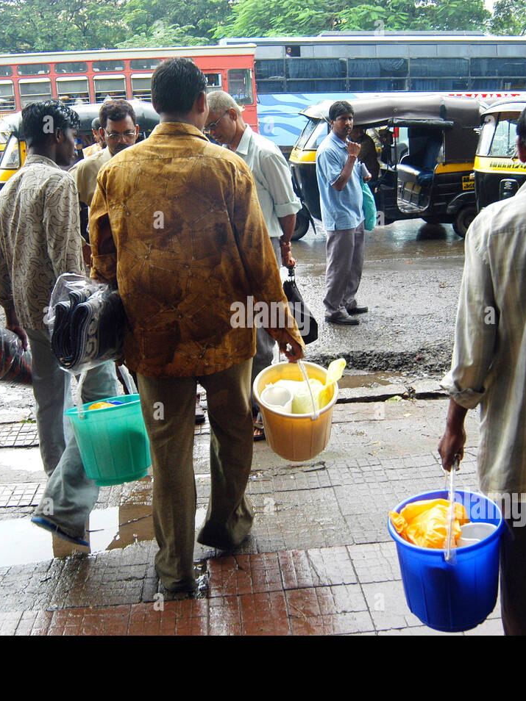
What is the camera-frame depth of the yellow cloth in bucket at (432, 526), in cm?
234.8
